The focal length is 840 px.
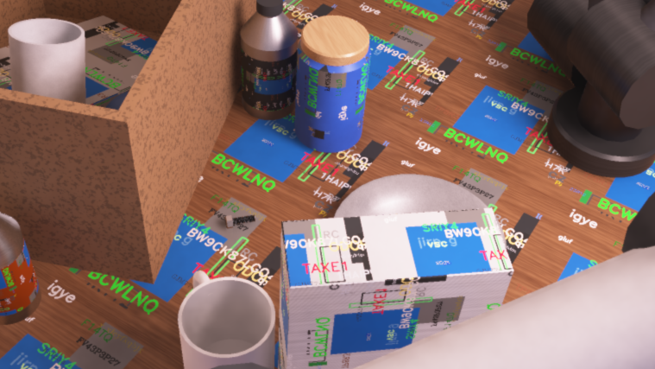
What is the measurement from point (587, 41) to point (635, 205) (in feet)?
0.643

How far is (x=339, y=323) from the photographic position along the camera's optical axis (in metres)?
0.609

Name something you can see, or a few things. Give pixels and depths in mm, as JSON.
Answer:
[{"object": "mug", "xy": [48, 60], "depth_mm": 803}, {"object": "bolt", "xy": [238, 220], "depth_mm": 896}, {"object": "jar", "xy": [331, 83], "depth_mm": 902}, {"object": "bottle", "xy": [268, 60], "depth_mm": 952}]

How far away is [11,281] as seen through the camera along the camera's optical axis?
0.764 m

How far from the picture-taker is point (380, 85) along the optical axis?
1.076 meters

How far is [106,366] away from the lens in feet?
2.548

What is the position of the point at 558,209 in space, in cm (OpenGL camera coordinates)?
(26.3, -2.8, -94.4)

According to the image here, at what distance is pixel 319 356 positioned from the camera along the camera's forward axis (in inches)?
25.12

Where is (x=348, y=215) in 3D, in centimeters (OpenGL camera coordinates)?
(2.2, -3.3, -89.6)

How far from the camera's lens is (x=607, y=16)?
3.021 feet

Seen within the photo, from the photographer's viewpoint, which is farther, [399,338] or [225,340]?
[225,340]

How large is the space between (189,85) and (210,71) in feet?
0.235

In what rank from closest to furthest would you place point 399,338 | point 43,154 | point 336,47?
point 399,338 < point 43,154 < point 336,47

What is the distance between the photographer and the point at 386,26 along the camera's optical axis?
3.818ft

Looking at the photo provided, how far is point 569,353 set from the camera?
356 millimetres

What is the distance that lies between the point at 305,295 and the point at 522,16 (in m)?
0.759

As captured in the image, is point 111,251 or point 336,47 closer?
point 111,251

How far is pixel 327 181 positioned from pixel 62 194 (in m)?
0.305
